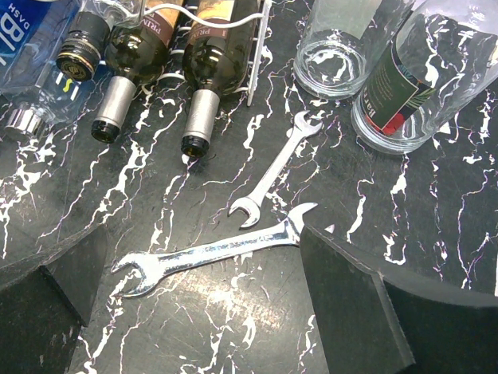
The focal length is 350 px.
Query: Seen from the camera, would moving rightward make the gripper's sideways miss of the ribbed black cap at (79, 57) worse?
Result: yes
Query: In a right-to-left scan of the image, is the ribbed black cap at (79, 57) met before or after the midpoint?
Result: after
